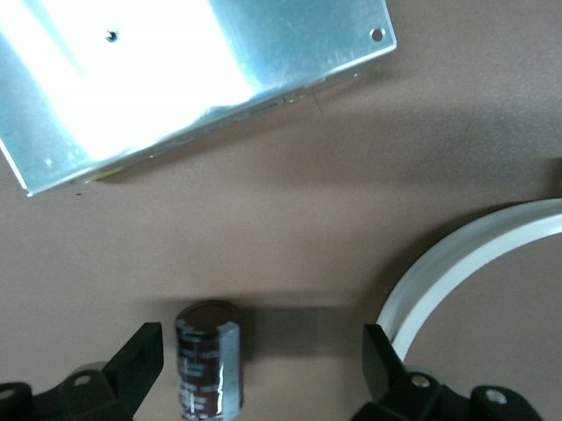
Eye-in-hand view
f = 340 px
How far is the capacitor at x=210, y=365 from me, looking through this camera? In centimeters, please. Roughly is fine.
Depth: 14 centimeters.
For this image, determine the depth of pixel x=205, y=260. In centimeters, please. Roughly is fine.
It's about 16 centimeters away.
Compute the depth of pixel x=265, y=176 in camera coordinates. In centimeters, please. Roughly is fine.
I'd say 15 centimeters.
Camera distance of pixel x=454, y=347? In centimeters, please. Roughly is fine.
It's 16 centimeters away.
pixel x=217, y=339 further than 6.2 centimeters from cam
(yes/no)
Yes.
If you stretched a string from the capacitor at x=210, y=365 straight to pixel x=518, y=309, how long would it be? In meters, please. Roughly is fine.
Around 0.14 meters.
